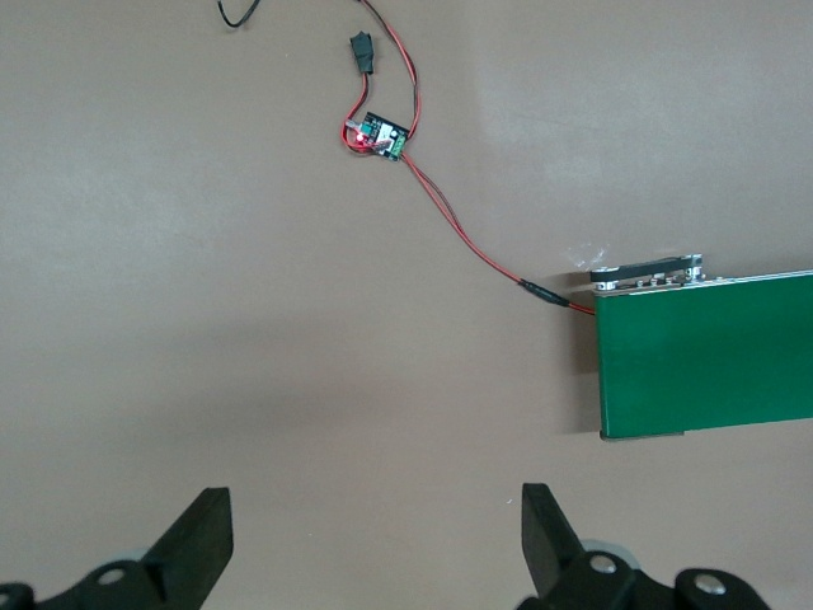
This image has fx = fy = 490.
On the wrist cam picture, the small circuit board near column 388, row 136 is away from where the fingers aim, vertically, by 8in up.
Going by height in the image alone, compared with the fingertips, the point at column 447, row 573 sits lower.
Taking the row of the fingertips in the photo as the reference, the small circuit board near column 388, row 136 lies above it.
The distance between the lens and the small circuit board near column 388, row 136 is 20in.
